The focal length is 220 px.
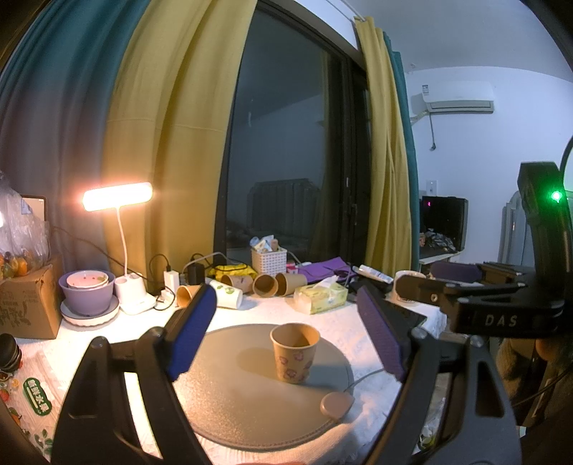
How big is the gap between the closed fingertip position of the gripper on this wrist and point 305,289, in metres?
0.449

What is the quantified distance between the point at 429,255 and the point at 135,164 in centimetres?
158.4

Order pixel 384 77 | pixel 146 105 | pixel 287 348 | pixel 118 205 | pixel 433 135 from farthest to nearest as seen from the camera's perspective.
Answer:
pixel 433 135 > pixel 384 77 > pixel 146 105 > pixel 118 205 > pixel 287 348

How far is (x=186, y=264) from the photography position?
58.0 cm

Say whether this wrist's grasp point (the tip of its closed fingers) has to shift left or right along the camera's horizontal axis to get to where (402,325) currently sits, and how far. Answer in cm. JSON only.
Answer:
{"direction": "right", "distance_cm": 5.1}

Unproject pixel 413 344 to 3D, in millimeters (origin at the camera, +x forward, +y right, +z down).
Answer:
(67, 51, 45)

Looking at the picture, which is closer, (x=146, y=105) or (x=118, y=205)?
(x=118, y=205)

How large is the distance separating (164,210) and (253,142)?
466mm

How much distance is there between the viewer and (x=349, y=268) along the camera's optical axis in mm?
773

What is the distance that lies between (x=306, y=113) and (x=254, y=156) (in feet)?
1.520

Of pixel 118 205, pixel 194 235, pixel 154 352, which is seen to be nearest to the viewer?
pixel 154 352

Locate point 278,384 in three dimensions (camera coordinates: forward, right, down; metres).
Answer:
(0.278, -0.010, 0.236)

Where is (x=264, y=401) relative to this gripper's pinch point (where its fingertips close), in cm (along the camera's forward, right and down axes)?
(11.0, -2.9, 20.6)

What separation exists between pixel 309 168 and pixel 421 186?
4.577 ft

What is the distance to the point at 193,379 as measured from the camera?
0.266m

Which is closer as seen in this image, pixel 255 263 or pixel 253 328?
pixel 253 328

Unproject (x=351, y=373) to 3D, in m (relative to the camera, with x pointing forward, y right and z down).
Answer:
(0.299, 0.111, 0.239)

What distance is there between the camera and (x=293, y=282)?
0.626 metres

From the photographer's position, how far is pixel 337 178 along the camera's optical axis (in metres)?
1.295

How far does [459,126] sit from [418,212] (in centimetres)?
137.9

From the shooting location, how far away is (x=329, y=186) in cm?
129.9

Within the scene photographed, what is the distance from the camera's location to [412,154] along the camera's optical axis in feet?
3.755

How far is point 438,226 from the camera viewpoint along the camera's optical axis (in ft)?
5.102

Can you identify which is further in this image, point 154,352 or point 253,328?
point 253,328

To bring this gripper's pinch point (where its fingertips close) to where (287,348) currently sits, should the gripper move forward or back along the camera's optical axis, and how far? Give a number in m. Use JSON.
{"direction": "forward", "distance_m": 0.131}

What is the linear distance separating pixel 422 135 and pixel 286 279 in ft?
7.107

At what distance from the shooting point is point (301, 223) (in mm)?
1145
